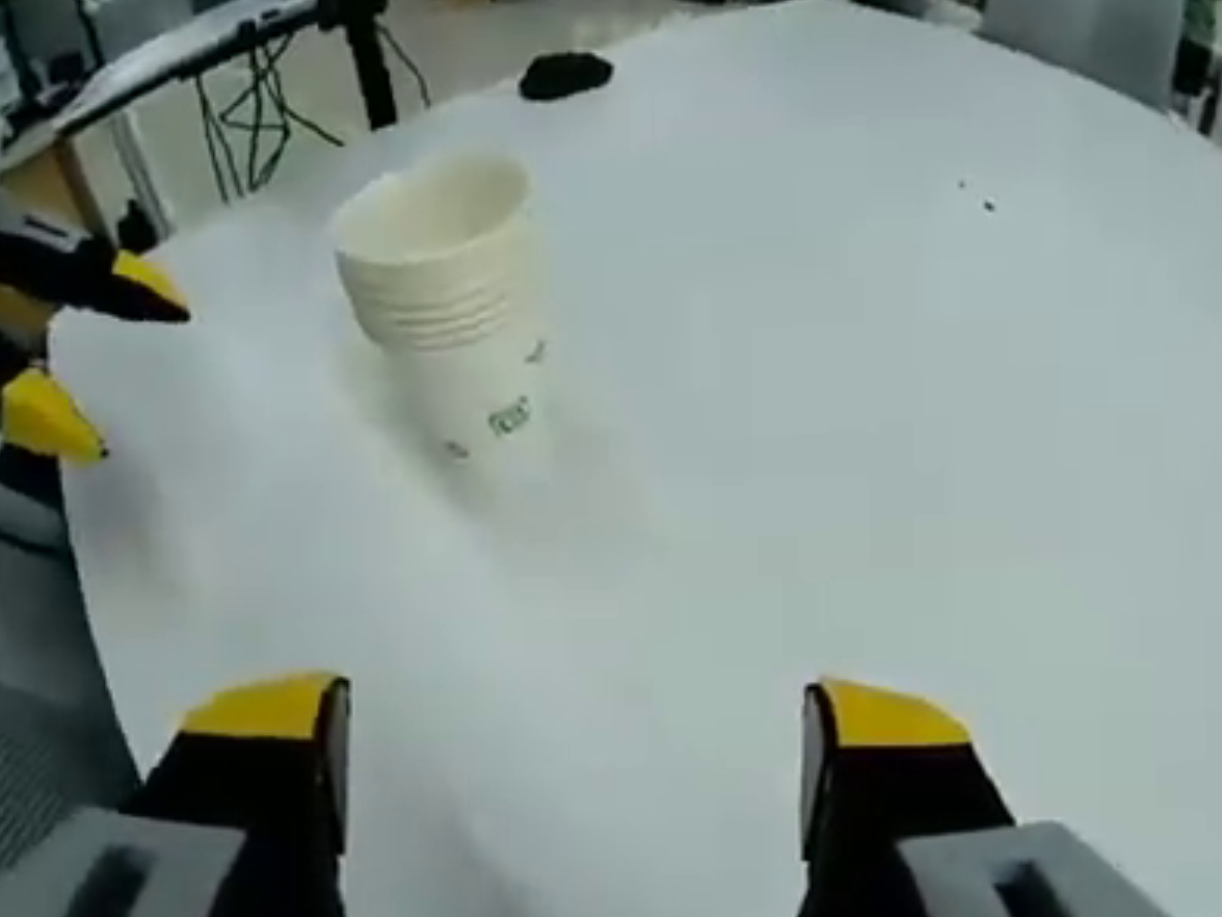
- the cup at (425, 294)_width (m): 0.068
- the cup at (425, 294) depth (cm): 21.7
